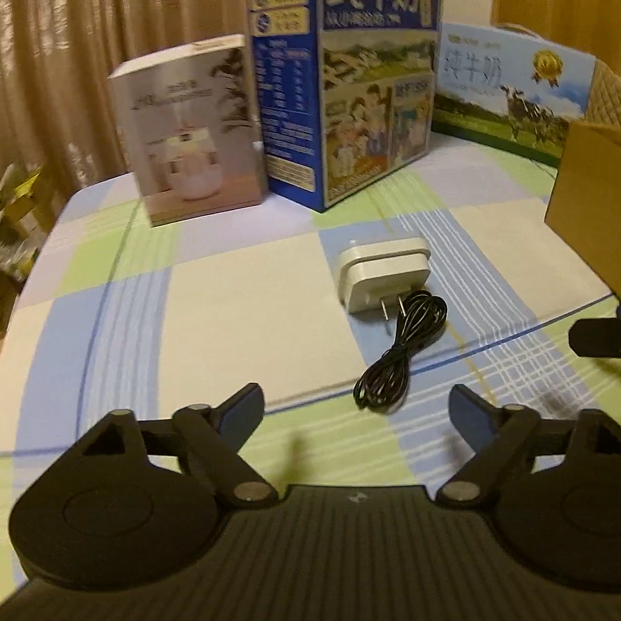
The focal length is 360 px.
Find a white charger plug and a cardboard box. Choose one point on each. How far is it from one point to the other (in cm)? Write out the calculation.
White charger plug: at (370, 274), depth ≈ 22.6 cm
Cardboard box: at (344, 72), depth ≈ 28.1 cm
Gap in the image plane ≈ 19.7 cm
Depth gap = 28.1 − 22.6 = 5.5 cm
Distance = √(gap in the image plane² + depth gap²) = √(19.7² + 5.5²) = 20.5 cm
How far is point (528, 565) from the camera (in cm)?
3.9
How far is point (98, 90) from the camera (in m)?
0.883
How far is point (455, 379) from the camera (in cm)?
23.0
